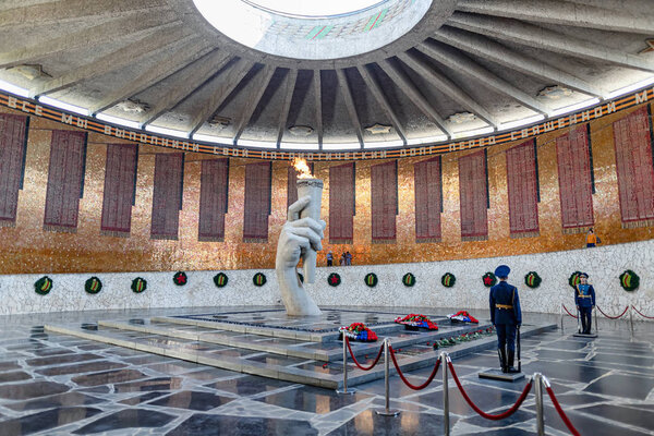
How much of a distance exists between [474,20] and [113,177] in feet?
47.0

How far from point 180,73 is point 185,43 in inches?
88.8

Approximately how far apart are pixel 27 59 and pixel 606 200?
1880cm

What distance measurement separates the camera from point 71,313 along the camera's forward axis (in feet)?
46.8

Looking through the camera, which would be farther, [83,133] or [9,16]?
[83,133]

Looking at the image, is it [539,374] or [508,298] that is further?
[508,298]

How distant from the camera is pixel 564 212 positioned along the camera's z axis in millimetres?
15523

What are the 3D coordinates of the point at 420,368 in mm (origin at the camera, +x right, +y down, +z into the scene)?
(1288, 2087, 5840)

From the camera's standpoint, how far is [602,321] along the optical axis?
40.3ft

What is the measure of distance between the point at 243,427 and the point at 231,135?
715 inches

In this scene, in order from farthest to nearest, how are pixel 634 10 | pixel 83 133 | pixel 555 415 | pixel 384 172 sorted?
pixel 384 172 > pixel 83 133 > pixel 634 10 > pixel 555 415

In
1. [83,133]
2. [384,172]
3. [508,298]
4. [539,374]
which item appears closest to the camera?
[539,374]

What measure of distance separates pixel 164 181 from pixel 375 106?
383 inches

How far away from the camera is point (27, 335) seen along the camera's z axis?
28.8ft

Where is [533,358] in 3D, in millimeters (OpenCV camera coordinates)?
(3204, 2173, 6555)

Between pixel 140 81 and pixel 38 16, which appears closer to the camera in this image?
pixel 38 16

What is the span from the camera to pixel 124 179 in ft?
56.7

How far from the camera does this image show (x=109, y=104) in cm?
1576

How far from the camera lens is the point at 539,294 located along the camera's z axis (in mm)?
14914

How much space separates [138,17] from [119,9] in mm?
709

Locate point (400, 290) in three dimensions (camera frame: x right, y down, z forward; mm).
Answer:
(3148, 3101, 18078)

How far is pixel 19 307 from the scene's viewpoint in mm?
14016

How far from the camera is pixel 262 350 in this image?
6891mm
